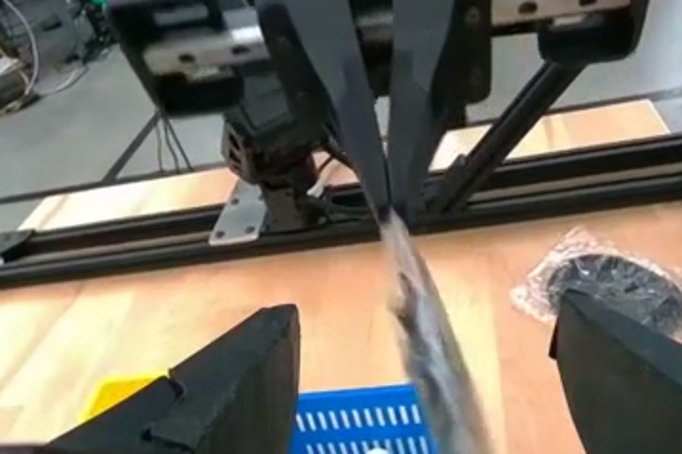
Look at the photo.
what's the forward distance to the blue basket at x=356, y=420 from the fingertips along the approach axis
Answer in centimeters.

19.8

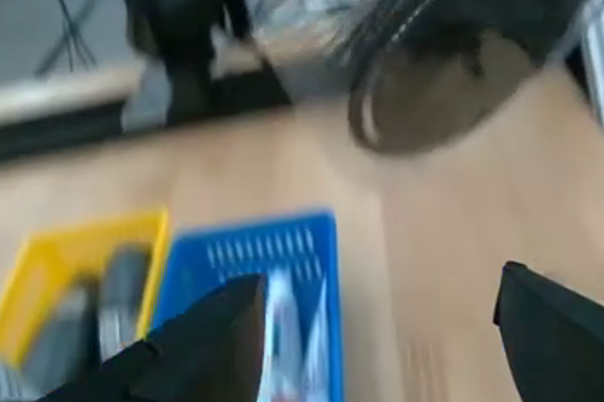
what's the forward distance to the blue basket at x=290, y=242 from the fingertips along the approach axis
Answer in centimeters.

24.5

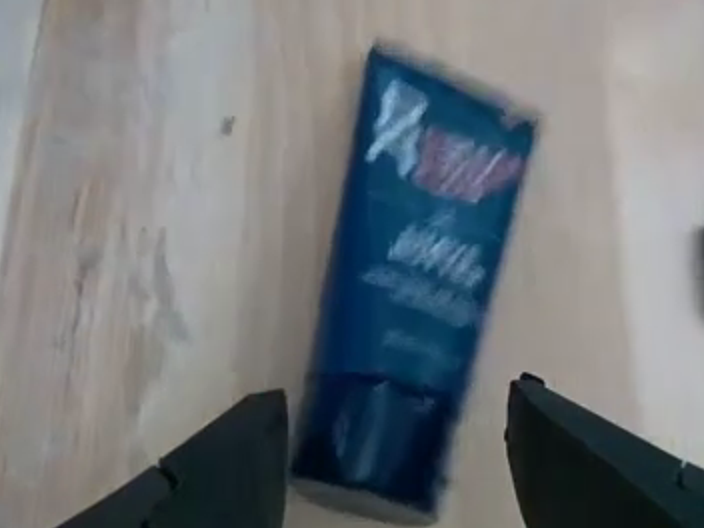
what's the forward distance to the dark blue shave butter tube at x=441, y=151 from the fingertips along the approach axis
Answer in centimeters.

4.1

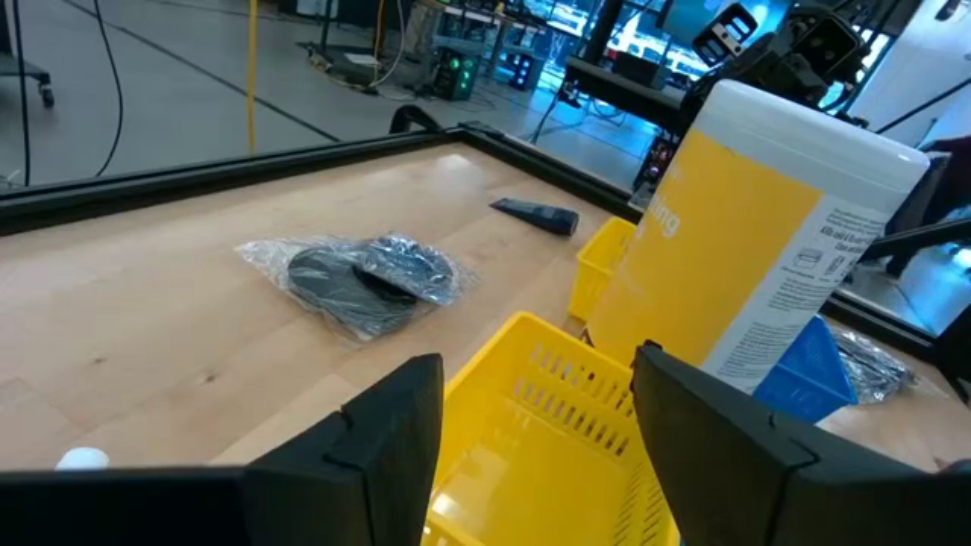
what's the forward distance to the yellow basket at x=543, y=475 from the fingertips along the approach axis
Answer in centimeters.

12.1

